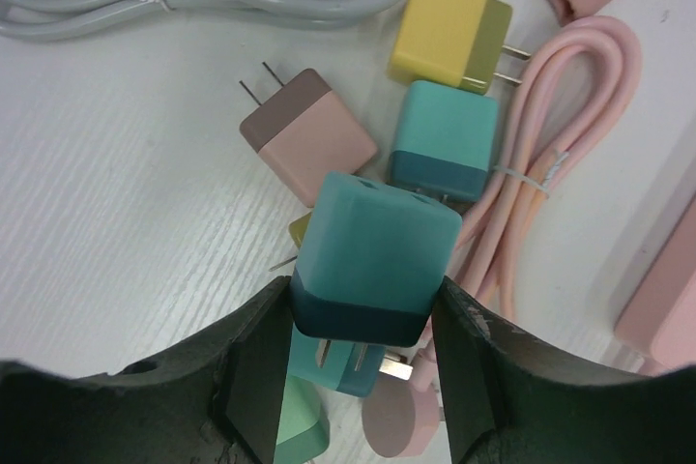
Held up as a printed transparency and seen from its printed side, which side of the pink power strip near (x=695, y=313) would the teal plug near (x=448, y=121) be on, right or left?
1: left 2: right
1
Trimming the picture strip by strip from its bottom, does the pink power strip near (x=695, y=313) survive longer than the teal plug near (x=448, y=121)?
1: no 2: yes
1
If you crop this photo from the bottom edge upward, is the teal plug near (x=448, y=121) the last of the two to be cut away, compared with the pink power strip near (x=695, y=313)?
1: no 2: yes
2
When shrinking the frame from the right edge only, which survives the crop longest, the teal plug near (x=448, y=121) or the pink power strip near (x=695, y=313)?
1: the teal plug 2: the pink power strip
1
